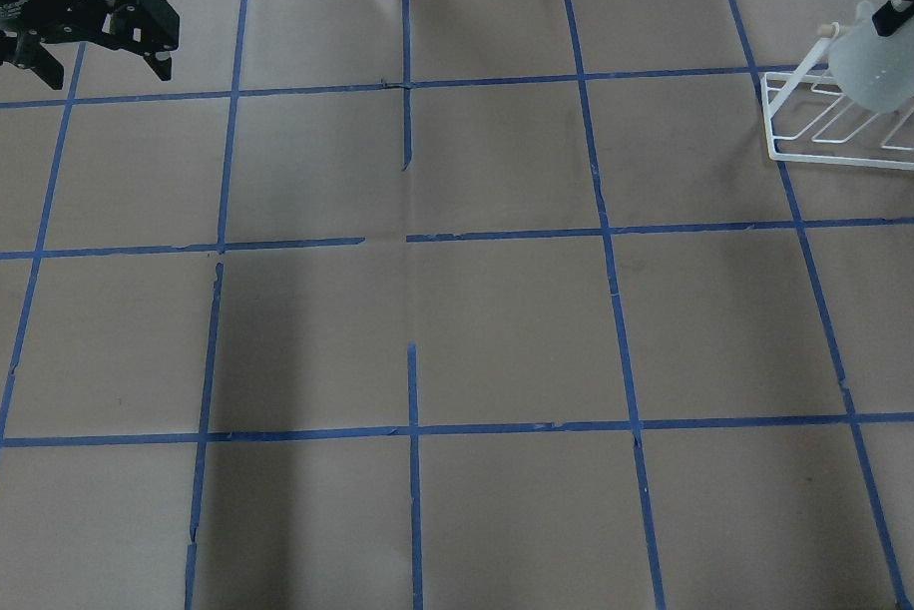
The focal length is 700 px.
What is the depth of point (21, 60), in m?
0.52
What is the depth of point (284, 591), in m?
0.72
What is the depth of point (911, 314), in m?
0.81
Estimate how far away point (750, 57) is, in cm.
96.6
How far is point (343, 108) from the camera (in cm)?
97.7
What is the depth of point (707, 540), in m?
0.72
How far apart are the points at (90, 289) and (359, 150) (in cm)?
38.9
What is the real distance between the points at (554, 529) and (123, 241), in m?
0.63
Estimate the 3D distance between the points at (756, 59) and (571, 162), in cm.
31.1
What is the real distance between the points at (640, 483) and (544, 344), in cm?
17.9
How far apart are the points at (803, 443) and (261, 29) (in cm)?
88.5
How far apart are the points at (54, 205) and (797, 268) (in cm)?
95.1
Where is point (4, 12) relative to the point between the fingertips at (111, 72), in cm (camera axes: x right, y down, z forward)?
-1.0, -0.2, -13.8
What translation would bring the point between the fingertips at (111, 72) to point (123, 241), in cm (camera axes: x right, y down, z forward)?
-12.1, 13.3, 33.5
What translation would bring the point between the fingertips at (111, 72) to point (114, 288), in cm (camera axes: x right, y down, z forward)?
-12.2, 19.2, 30.9
